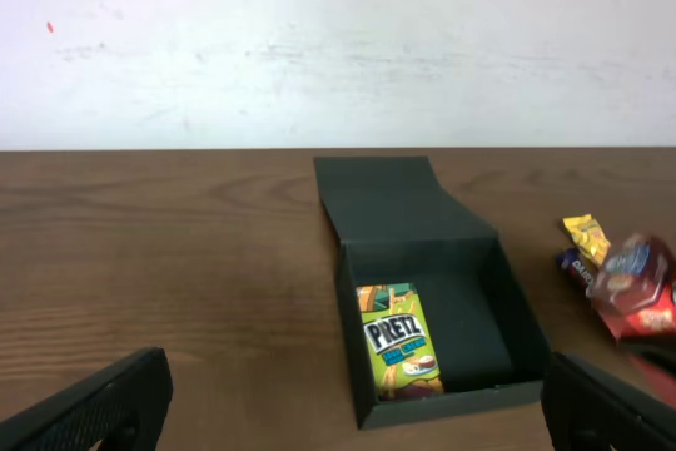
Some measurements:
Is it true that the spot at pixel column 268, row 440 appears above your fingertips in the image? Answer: No.
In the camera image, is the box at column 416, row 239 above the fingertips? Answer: Yes.
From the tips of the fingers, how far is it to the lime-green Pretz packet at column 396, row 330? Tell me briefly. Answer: My estimate: 37.4 cm.
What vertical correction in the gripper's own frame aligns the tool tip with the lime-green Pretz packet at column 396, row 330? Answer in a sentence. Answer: Go 23.3 cm down.
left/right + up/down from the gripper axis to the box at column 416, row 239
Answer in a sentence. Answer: Shift 7.5 cm right and 15.6 cm down.
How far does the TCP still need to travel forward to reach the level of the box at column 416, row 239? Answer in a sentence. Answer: I'd say 36.0 cm.
